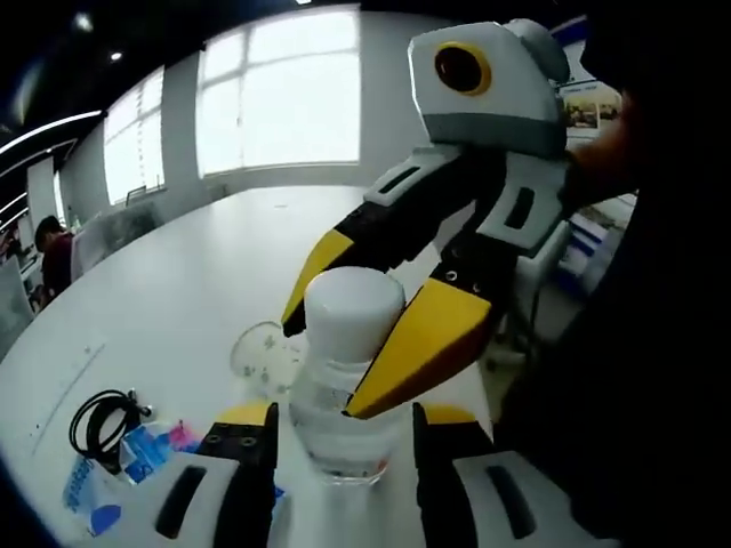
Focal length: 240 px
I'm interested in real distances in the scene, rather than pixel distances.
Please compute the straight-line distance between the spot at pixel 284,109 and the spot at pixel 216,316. 228.1 cm.
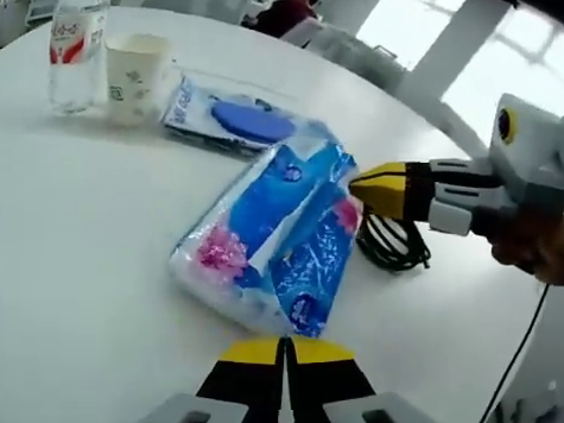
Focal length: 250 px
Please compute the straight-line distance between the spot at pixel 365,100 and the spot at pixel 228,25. 53.7 cm.
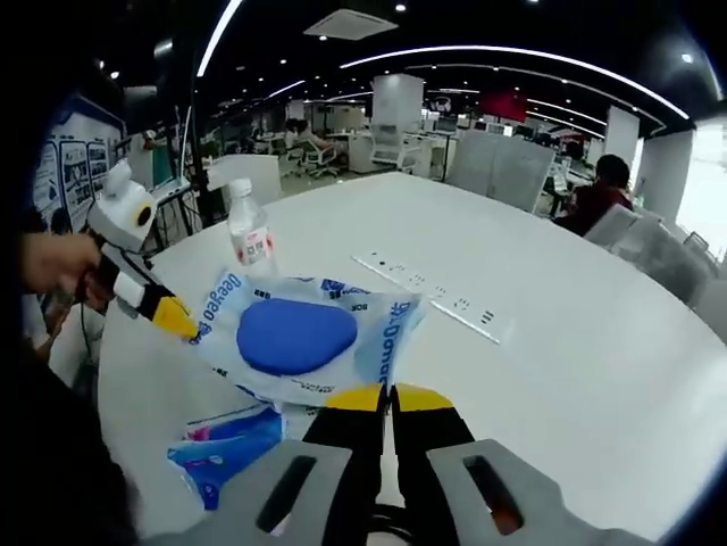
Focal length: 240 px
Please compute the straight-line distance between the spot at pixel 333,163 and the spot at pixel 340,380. 449.9 cm.
